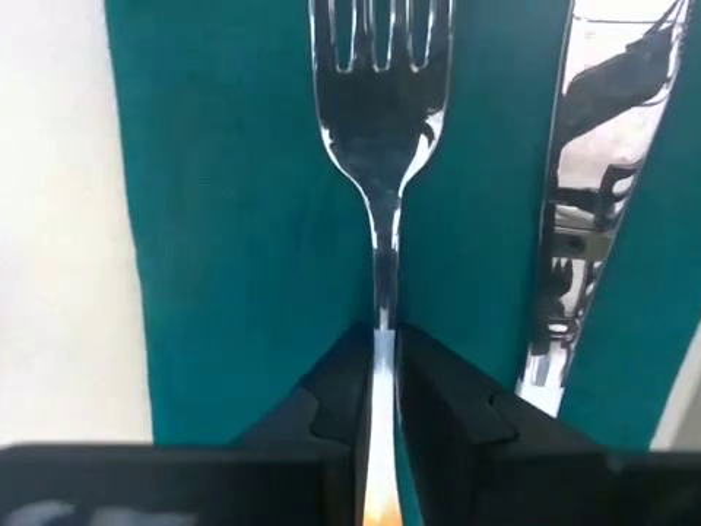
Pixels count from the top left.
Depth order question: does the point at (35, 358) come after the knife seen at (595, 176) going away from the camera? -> Yes
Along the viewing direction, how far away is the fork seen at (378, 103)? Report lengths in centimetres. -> About 8.7 centimetres
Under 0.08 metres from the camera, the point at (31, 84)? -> No
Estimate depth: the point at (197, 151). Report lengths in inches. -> About 3.8 inches
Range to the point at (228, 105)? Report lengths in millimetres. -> About 92 millimetres
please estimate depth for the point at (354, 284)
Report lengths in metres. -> About 0.103 metres
